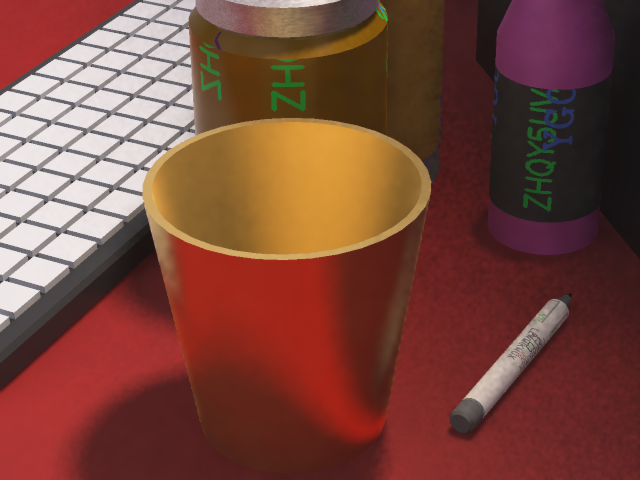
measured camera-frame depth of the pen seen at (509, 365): 56 cm
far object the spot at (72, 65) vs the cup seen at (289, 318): the spot at (72, 65)
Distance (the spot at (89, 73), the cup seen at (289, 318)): 30 cm
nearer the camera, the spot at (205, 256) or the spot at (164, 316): the spot at (205, 256)
